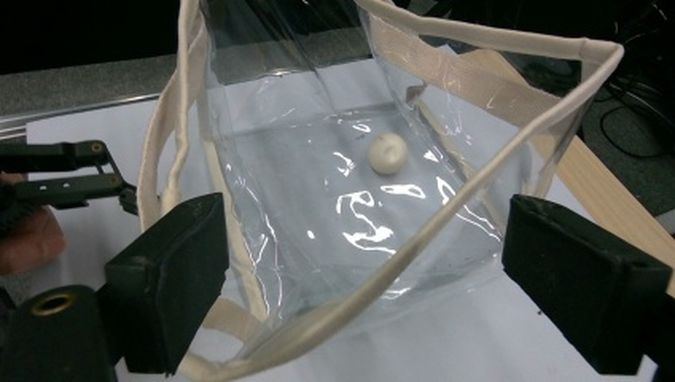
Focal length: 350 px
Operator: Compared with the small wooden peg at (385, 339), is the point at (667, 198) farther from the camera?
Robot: Not in frame
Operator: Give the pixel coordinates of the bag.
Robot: (351, 239)
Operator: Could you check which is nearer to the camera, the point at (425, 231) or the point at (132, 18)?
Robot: The point at (425, 231)
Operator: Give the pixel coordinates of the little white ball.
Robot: (387, 152)
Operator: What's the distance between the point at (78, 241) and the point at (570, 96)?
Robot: 35.1 cm
